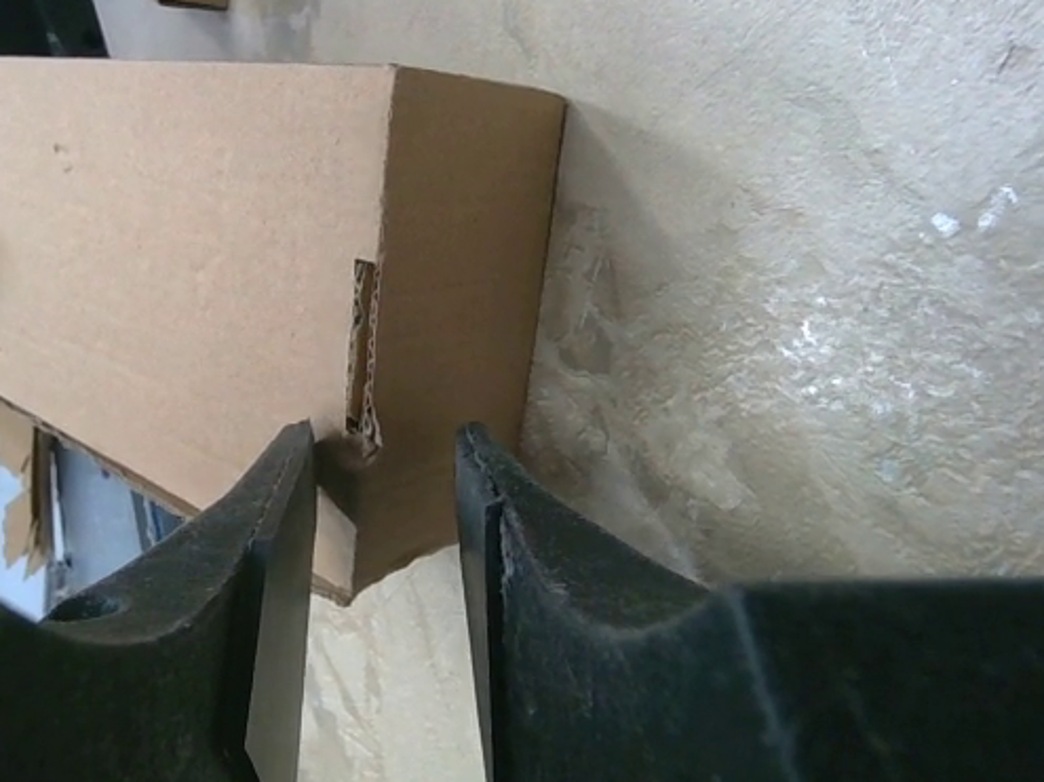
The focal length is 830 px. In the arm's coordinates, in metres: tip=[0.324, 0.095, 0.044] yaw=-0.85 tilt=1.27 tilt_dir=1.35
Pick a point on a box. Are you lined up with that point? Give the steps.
Box: pixel (207, 256)
Spot straight below the gripper: (395, 438)
Gap right in the image ≈ -0.029 m
Gap up in the image ≈ 0.035 m
Image right, in the arm's axes = (cos(yaw), sin(yaw)) = (cos(-0.85), sin(-0.85)) = (0.660, -0.751)
Image up, in the arm's axes = (-sin(yaw), cos(yaw)) = (0.751, 0.660)
Move = gap right × image right + gap up × image up = -0.029 × (0.660, -0.751) + 0.035 × (0.751, 0.660) = (0.007, 0.045) m
Target = tip + move = (0.324, 0.095) + (0.007, 0.045) = (0.331, 0.140) m
Distance to move = √(0.007² + 0.045²) = 0.046 m
Lined up (within 0.02 m)? 0.046 ≥ 0.02, so no
